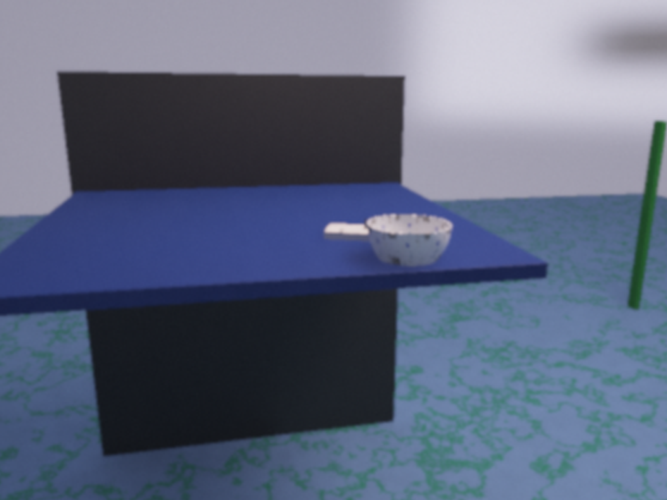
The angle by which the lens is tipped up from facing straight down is 74 degrees.
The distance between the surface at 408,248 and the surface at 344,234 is 21 cm.
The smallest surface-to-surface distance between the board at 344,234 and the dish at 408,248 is 6 cm.
